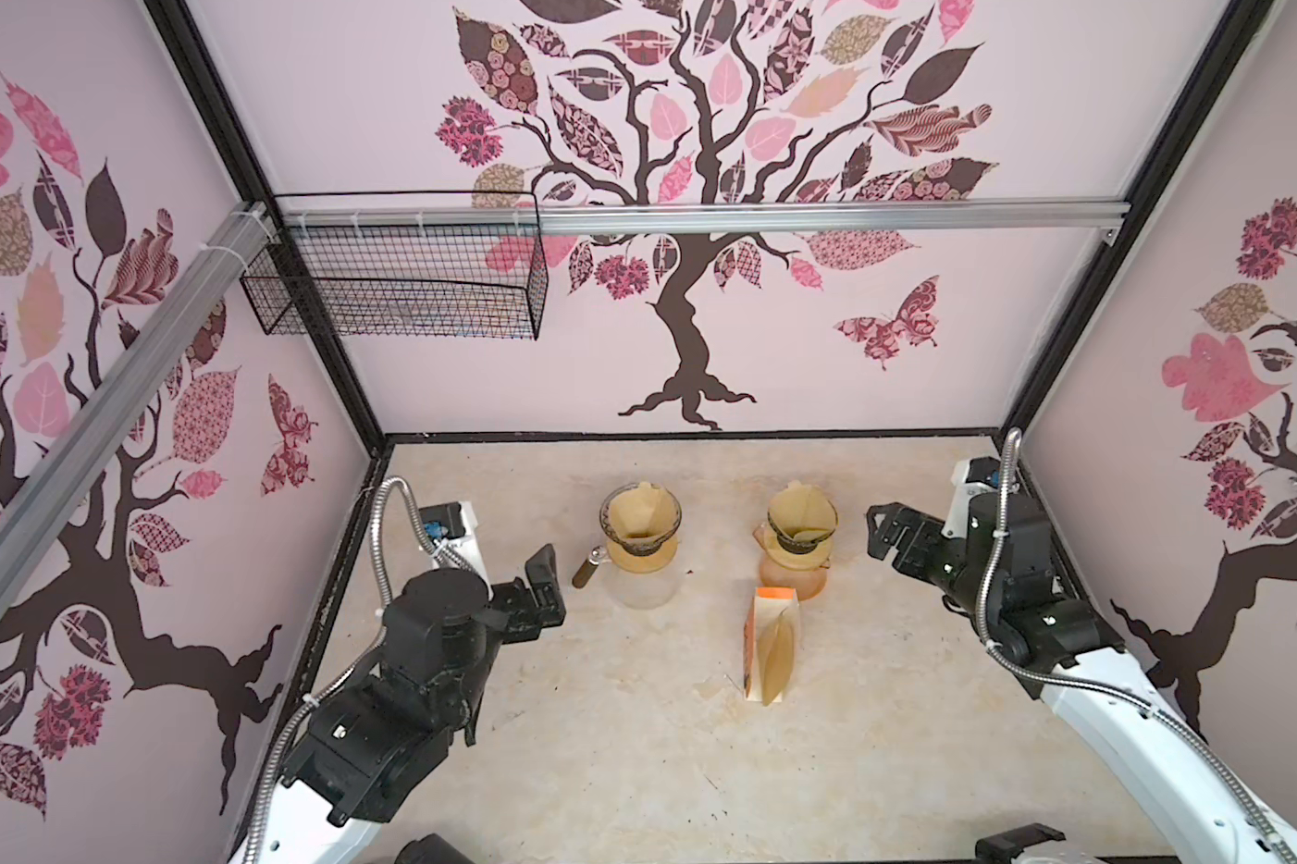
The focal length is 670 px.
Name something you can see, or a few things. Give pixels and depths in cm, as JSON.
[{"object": "green glass dripper", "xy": [808, 539], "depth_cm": 95.2}, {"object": "beige paper coffee filter", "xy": [646, 508], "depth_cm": 92.9}, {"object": "grey glass dripper", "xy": [641, 544], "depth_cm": 87.6}, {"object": "wooden dripper ring holder", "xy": [644, 564], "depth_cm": 91.6}, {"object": "clear glass carafe brown handle", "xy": [636, 590], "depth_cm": 102.5}]
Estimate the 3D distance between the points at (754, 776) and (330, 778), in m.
0.557
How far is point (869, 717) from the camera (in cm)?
91.5
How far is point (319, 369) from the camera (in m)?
1.089
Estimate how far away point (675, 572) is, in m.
1.030
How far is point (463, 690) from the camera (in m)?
0.503
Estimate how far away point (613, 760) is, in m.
0.864
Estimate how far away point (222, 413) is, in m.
0.847
